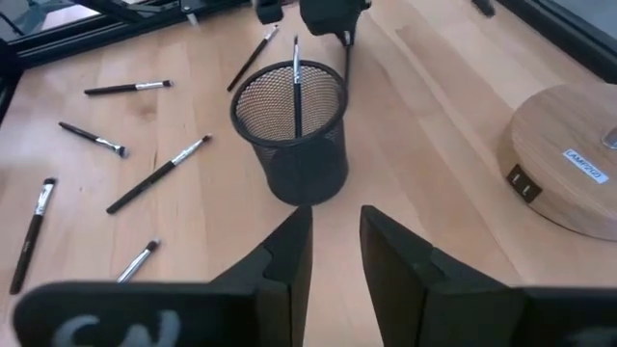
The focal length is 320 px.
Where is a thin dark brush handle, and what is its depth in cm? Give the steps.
Position in the image: (157, 174)
Edge pixels: (107, 212), (172, 164)
Size in the image = sqrt((172 - 107)^2 + (212 - 164)^2) = 81 px
Real size ≈ 8.0 cm
Distance = focal length * real size / size in the image = 320 * 8.0 / 81 = 31.6 cm
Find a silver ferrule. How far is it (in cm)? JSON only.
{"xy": [45, 193], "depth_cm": 35.2}
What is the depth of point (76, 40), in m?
0.51
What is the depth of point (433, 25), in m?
0.43
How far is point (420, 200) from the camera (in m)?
0.28
